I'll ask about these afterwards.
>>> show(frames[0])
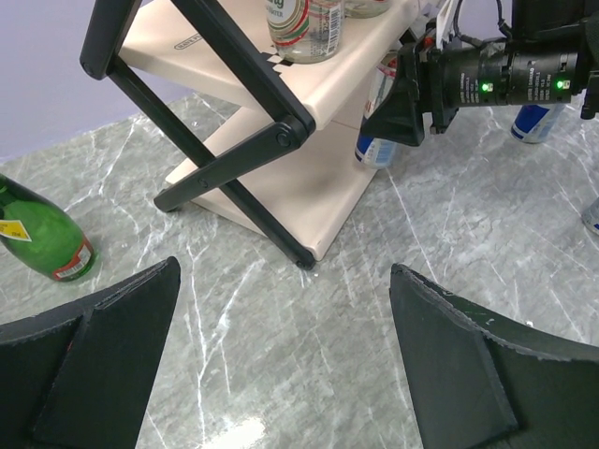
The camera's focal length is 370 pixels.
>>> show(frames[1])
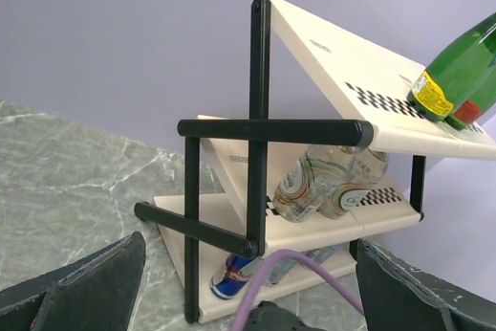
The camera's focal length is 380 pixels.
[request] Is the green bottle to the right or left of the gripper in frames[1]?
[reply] Right.
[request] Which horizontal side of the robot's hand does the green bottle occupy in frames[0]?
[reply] Left.
